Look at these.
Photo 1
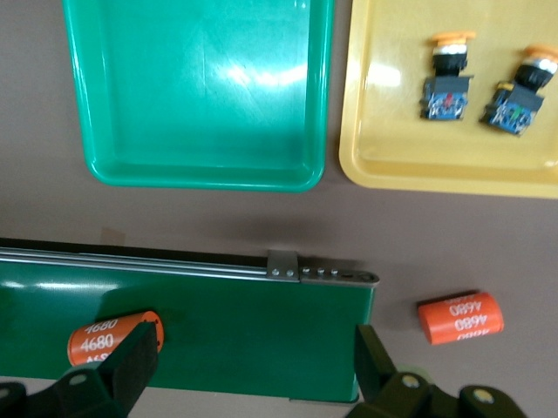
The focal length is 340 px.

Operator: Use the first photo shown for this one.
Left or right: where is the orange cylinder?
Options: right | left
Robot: right
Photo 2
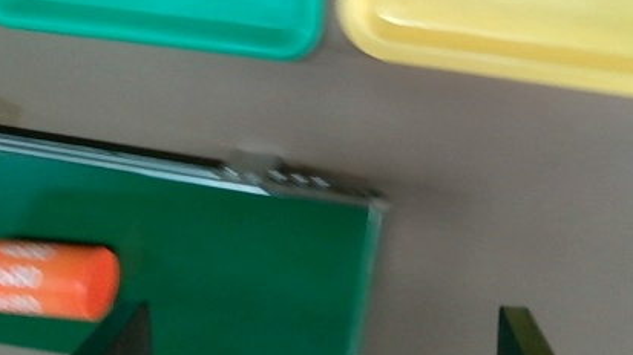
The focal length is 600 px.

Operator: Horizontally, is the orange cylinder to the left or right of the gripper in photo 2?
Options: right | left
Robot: left
